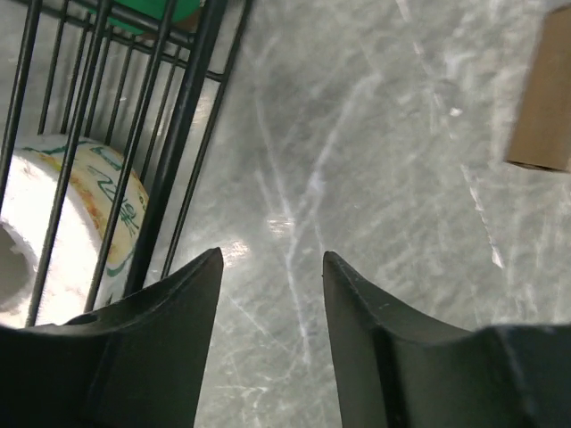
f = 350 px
<question>Is the camera closer to point (109, 161) than to point (287, 373)?</question>
<answer>yes</answer>
<question>distance from point (487, 61) to point (518, 69)? (in inches) Leave out the unit.</question>
<answer>1.1</answer>
<question>Can you tell how far point (224, 333) is from the camera? (in inches) Leave out the unit.</question>
<answer>11.7</answer>
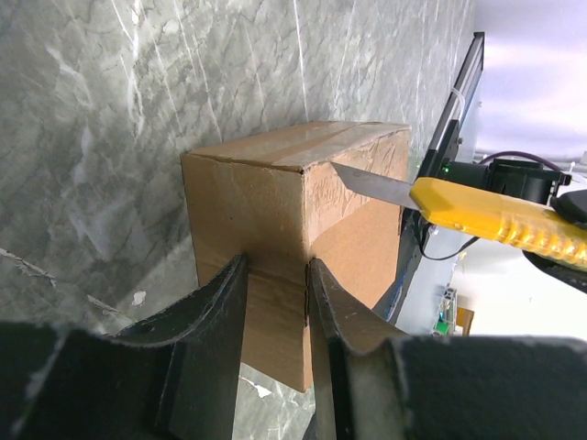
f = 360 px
<question>Is the camera closer to point (219, 229) than to point (363, 230)?</question>
<answer>yes</answer>
<question>distance from point (282, 41) to point (319, 78)? (in inches) Leave out the unit.</question>
<answer>1.7</answer>
<question>Can you tell how far point (319, 78) is from the camera? (in inches) Leave out the unit.</question>
<answer>8.8</answer>
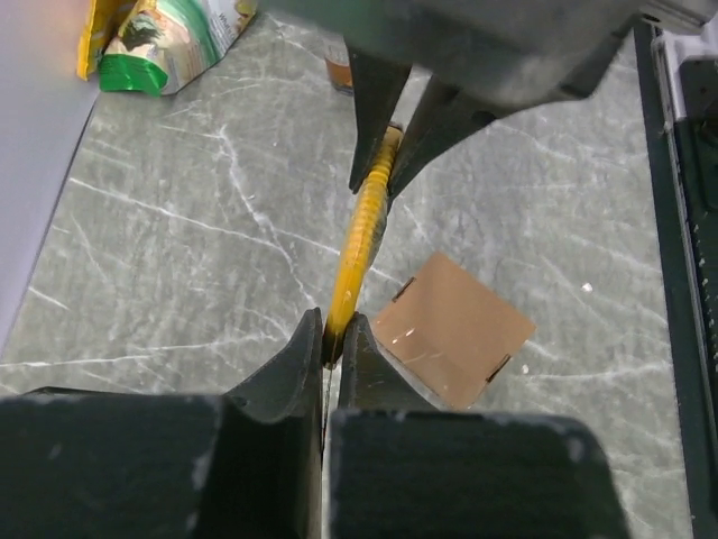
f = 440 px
<question>Is the camera closer to point (222, 109) than to point (657, 258)?</question>
<answer>no</answer>
<question>distance from point (411, 394) to point (657, 258)? (in inches) Leave out the unit.</question>
<answer>18.4</answer>
<question>Can you tell how far point (411, 394) is from the camera? (in inches) Leave out the unit.</question>
<answer>3.3</answer>
